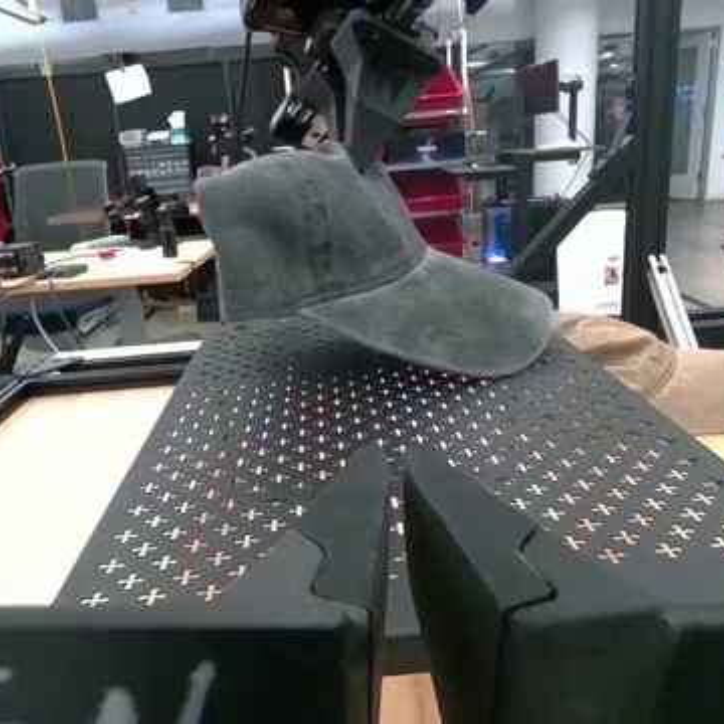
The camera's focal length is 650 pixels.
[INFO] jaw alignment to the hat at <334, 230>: 0.013 m to the left; 0.012 m up.
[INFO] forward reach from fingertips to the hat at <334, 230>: 0.214 m.
